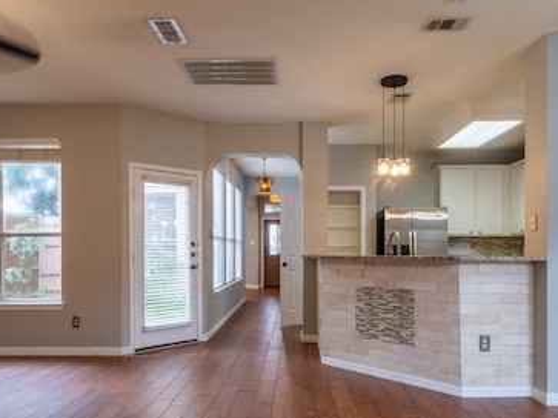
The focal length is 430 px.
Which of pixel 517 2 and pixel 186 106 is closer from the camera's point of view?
pixel 517 2

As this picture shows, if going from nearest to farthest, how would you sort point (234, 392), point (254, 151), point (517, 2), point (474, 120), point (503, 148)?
point (517, 2)
point (234, 392)
point (474, 120)
point (254, 151)
point (503, 148)

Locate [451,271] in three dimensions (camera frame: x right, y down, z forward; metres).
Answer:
(1.35, 0.50, 3.25)

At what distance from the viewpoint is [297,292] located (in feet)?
20.8

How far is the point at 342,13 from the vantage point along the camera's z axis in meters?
2.84

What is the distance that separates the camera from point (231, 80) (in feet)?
13.0

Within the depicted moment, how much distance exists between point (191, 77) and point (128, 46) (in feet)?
2.14

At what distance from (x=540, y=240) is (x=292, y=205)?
157 inches

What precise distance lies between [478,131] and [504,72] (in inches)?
52.2

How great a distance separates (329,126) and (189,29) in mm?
2698

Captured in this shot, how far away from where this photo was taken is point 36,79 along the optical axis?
4.03 metres

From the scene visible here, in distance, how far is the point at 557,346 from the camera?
2.95m

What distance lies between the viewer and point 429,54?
11.1 feet

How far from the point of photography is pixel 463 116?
4.61m

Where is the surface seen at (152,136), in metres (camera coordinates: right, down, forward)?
(-1.41, -0.80, 4.93)

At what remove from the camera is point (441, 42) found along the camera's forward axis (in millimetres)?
3189

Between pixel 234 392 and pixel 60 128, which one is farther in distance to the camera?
pixel 60 128

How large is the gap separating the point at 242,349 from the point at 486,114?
368cm

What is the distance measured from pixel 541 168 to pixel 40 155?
4.84m

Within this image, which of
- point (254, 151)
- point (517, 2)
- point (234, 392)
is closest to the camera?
point (517, 2)

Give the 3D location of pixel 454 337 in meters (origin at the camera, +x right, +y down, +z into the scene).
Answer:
(1.37, 1.01, 3.20)

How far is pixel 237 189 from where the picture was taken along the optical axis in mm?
8584

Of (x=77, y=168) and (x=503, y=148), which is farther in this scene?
(x=503, y=148)
